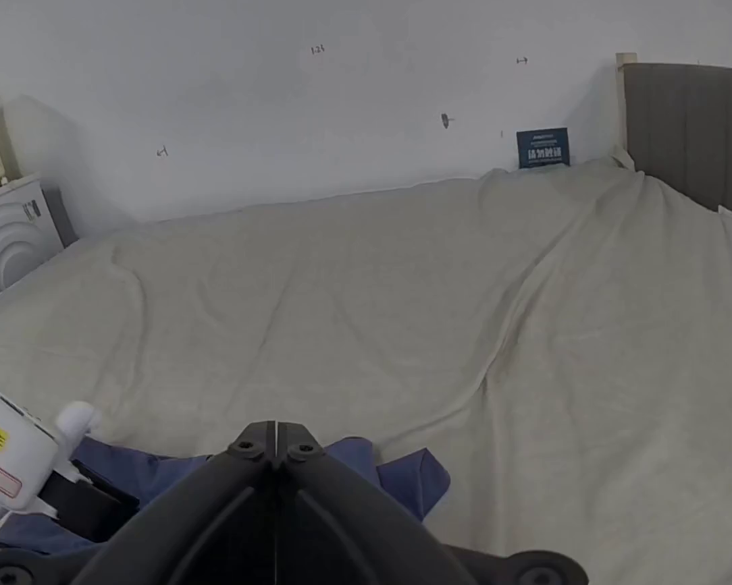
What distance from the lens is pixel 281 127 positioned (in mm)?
1120

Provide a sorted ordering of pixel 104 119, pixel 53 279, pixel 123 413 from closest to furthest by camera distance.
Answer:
pixel 123 413 → pixel 53 279 → pixel 104 119

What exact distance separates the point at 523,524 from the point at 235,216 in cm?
107.7

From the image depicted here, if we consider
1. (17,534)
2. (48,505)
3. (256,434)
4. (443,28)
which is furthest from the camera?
(443,28)

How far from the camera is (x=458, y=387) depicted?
0.405 meters

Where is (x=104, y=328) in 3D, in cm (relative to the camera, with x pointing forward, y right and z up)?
(58.1, -46.7, -7.7)

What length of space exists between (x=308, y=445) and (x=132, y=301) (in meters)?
0.726

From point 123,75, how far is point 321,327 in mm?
1244

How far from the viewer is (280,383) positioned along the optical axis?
0.444 m

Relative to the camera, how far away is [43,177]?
1251 mm

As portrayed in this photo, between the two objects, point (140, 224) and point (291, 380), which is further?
point (140, 224)

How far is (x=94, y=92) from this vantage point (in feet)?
3.472

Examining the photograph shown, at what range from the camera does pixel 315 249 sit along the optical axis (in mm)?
771

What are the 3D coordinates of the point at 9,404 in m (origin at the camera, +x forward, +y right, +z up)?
(0.170, -0.227, -0.084)

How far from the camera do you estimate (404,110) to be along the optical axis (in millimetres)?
1077

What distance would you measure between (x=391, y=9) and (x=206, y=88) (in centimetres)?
65.0

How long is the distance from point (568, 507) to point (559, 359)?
179 mm

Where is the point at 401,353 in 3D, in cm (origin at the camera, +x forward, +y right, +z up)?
(46.7, 4.4, -7.4)

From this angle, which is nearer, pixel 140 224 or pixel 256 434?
pixel 256 434

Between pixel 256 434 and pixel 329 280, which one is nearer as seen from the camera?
pixel 256 434

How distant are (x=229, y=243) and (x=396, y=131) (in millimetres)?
615

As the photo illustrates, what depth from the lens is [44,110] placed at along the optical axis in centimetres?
108.8

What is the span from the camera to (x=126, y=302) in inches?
26.23
